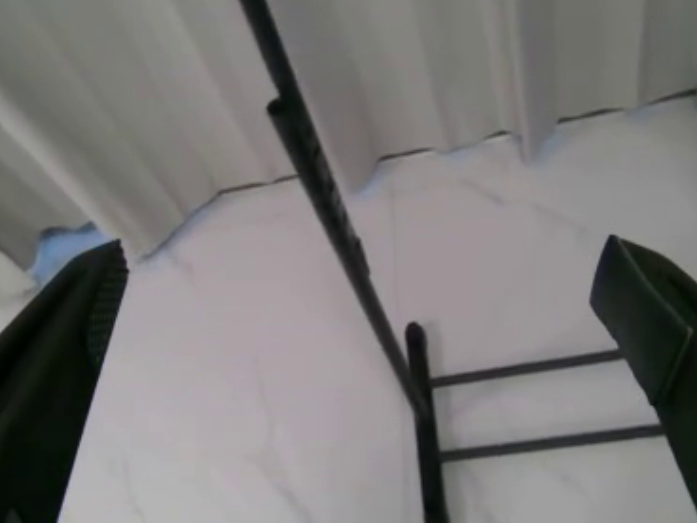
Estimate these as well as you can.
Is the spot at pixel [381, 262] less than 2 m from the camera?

Yes

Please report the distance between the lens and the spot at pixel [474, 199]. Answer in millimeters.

1389 mm

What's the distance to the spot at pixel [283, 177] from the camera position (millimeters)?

1559 mm

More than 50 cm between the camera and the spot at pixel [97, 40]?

Yes

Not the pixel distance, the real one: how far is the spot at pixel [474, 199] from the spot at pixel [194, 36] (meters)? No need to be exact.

0.68 m

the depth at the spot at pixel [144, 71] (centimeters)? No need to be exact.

128 cm

